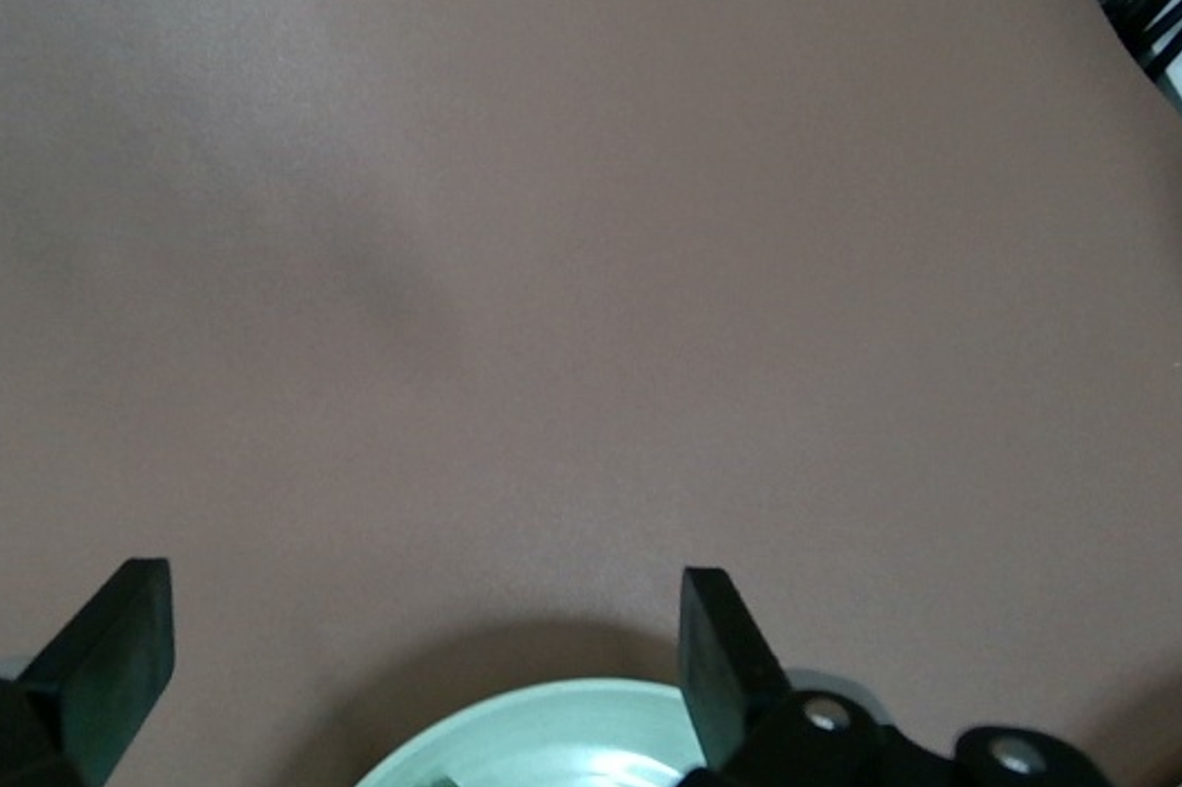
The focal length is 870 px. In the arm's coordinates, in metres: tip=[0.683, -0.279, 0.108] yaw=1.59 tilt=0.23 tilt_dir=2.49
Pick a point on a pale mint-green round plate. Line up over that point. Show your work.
Pale mint-green round plate: at (567, 741)
Where the gripper would land: (401, 508)
Error right in the picture: about 0.050 m
Error up in the picture: about -0.073 m
Picture right, in the arm's axes = (cos(yaw), sin(yaw)) = (cos(1.59), sin(1.59)) = (-0.019, 1.000)
Picture up, in the arm's axes = (-sin(yaw), cos(yaw)) = (-1.000, -0.019)
Move = error right * picture right + error up * picture up = 0.050 * (-0.019, 1.000) + (-0.073) * (-1.000, -0.019) = (0.072, 0.051) m
Goal = tip + move = (0.683, -0.279) + (0.072, 0.051) = (0.755, -0.228) m
Length of the move = sqrt(0.072^2 + 0.051^2) = 0.088 m
Lined up to begin with (within 0.02 m)? 0.088 >= 0.02, so no
